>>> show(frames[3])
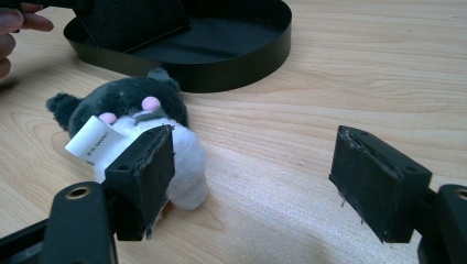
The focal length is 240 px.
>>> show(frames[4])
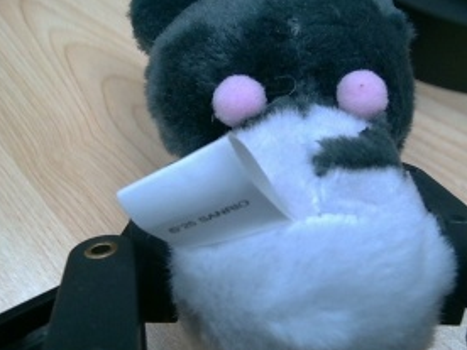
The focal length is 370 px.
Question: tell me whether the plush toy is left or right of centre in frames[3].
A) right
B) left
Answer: B)

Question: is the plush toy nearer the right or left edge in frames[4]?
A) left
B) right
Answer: B)

